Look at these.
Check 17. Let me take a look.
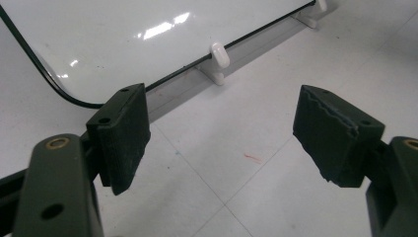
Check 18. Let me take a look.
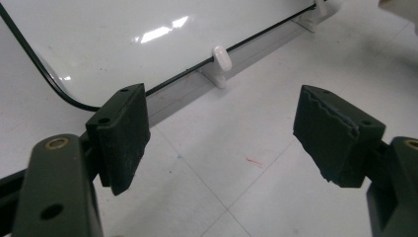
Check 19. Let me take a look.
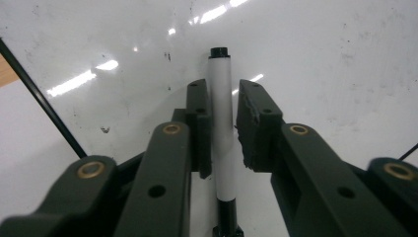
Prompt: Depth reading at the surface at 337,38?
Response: 12.8 cm

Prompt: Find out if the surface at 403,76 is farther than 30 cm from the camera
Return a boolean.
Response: False

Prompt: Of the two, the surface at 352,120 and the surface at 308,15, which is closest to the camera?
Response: The surface at 308,15

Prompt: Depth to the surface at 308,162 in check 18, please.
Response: 16.9 cm

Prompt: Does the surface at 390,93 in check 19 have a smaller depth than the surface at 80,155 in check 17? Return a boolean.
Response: False

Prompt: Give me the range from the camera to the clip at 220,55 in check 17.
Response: 17.6 cm

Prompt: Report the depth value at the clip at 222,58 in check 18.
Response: 17.6 cm

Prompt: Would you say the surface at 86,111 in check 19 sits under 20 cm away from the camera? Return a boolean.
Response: True

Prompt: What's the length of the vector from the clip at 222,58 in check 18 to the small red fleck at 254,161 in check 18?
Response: 8.6 cm

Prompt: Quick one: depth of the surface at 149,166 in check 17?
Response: 14.9 cm

